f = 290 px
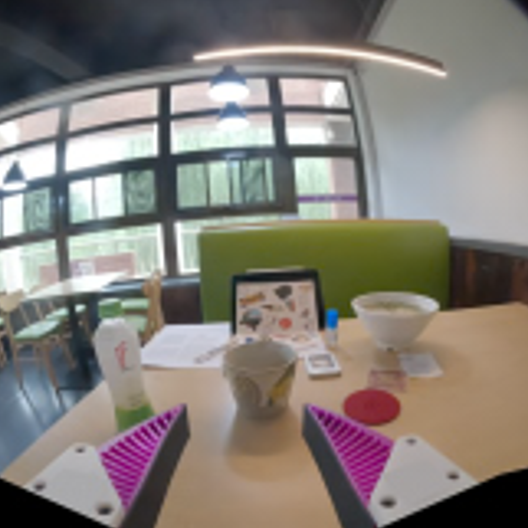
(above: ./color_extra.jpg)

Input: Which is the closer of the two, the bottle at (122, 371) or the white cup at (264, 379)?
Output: bottle
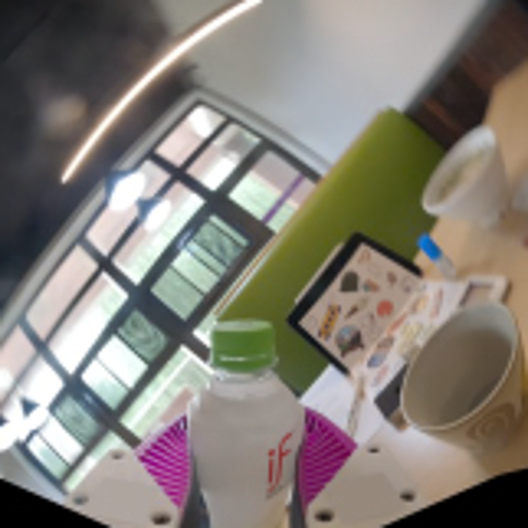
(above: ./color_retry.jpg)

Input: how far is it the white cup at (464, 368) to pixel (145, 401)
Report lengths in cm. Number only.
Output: 325
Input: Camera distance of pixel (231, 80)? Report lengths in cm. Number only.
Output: 249
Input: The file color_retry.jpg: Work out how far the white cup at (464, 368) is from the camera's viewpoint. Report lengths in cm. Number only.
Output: 19
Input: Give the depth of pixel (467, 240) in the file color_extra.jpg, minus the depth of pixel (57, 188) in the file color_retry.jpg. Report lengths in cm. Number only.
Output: -126
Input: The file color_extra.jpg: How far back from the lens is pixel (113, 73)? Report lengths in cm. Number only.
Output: 248
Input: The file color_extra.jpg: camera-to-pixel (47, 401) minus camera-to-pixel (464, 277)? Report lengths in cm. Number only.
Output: 35
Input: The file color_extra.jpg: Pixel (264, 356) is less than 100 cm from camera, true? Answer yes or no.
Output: yes
